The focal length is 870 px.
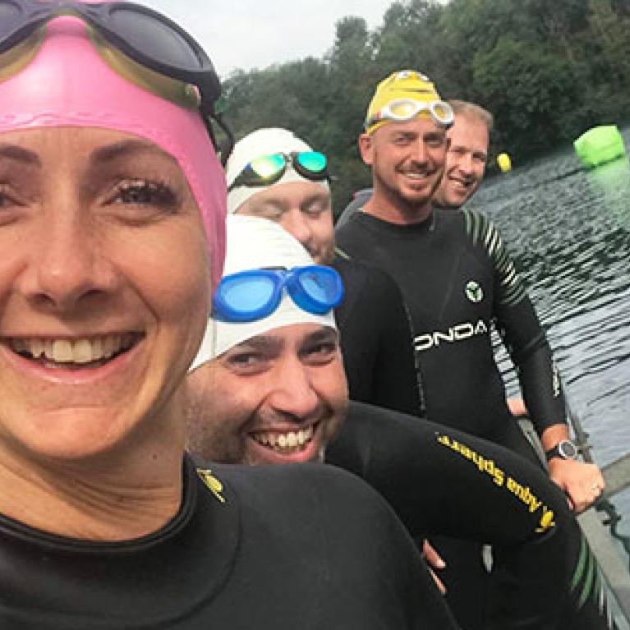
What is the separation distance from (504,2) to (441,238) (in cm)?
7830

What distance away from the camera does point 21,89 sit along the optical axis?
1091 mm

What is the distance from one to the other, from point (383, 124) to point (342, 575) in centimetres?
312

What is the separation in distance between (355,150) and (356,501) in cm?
6550

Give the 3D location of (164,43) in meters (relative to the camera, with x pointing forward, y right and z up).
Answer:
(1.24, -0.21, 0.39)

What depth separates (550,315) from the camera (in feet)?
43.7

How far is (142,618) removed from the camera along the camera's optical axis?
3.73ft

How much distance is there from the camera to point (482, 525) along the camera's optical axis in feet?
7.12

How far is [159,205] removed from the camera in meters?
1.16

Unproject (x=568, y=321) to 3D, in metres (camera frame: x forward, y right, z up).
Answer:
(12.28, 3.58, -0.09)

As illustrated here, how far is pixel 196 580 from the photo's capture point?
1226 mm

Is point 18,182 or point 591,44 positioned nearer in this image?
point 18,182

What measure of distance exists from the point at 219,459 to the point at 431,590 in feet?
2.09

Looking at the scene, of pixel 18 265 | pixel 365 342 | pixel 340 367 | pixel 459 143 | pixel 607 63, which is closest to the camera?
pixel 18 265

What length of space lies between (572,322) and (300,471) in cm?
1113

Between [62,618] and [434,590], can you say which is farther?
[434,590]

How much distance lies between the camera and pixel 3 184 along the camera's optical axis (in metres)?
1.06

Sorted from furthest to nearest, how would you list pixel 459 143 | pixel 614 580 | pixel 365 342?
1. pixel 459 143
2. pixel 614 580
3. pixel 365 342

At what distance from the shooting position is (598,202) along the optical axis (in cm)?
2394

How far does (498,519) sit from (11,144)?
156 centimetres

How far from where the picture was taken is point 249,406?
6.54 ft

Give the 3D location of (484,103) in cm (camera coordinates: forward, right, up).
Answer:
(6694, 1301, 1630)

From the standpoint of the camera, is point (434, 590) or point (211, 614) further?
point (434, 590)
